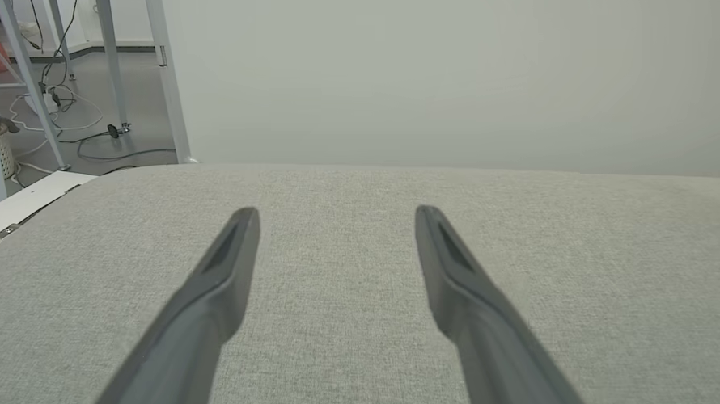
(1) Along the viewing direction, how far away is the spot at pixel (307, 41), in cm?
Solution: 63 centimetres
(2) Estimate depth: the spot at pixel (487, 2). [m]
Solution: 0.59 metres
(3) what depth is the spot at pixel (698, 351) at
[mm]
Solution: 263 millimetres
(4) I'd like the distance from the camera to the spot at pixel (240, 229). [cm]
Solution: 9 centimetres
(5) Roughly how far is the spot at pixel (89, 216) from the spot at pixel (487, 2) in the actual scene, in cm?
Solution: 60 centimetres
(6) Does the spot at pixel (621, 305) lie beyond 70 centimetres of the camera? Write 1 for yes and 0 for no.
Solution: 0
